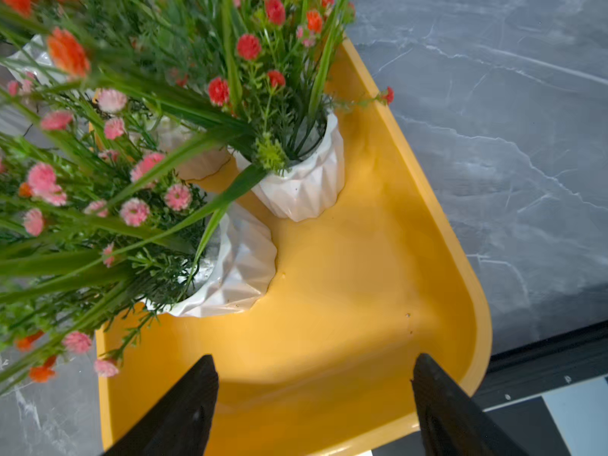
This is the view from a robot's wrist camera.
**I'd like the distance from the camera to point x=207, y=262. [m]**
0.168

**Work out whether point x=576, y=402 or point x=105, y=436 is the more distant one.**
point x=105, y=436

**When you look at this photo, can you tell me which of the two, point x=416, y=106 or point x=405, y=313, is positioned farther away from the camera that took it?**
point x=416, y=106

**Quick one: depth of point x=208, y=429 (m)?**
0.090

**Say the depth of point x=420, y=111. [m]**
0.254

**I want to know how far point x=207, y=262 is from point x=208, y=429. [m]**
0.094

